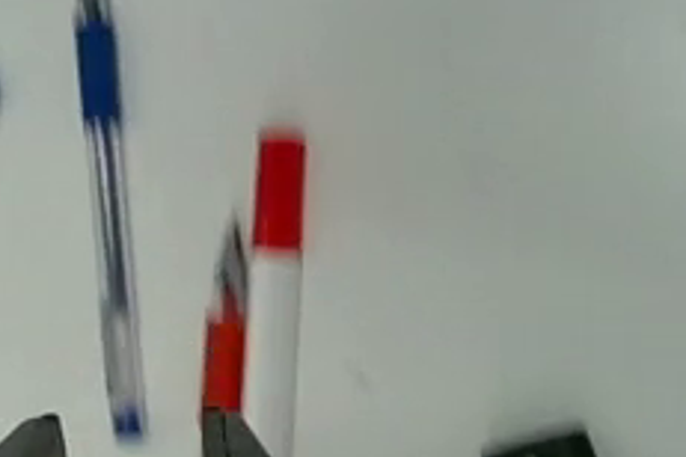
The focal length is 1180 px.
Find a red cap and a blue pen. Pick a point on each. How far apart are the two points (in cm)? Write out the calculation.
Red cap: pixel (280, 143), depth ≈ 29.6 cm
Blue pen: pixel (96, 54), depth ≈ 32.3 cm
Offset across the image ≈ 5.6 cm
Depth offset = 32.3 - 29.6 = 2.7 cm
Distance = √(offset across the image² + depth offset²) = √(5.6² + 2.7²) = 6.2 cm
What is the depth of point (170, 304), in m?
0.312
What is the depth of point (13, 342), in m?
0.337
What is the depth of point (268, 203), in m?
0.297
